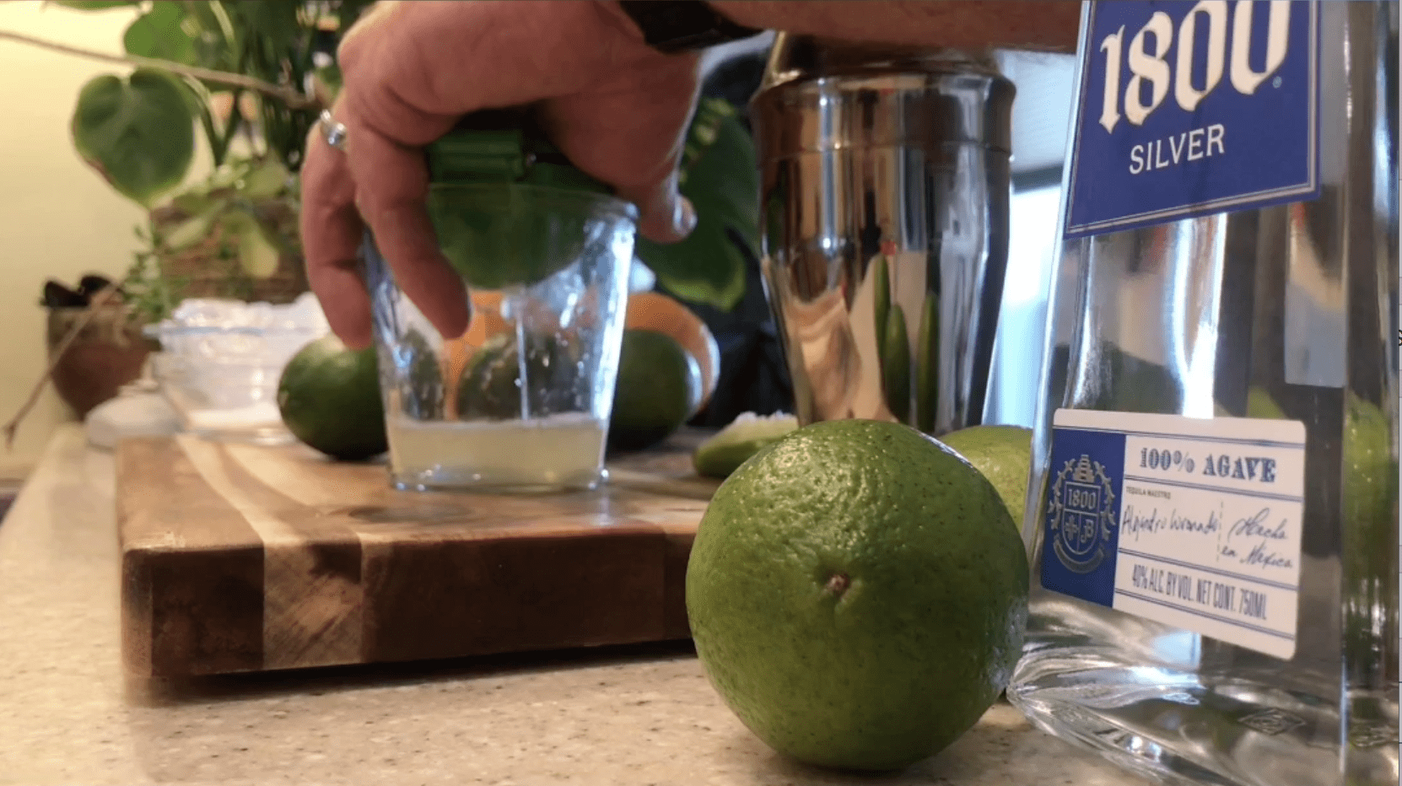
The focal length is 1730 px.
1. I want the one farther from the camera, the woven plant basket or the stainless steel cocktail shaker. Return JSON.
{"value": "woven plant basket"}
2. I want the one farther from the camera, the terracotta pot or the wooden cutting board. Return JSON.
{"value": "terracotta pot"}
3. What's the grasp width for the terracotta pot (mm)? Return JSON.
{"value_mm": 98}
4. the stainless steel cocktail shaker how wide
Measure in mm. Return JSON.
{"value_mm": 90}
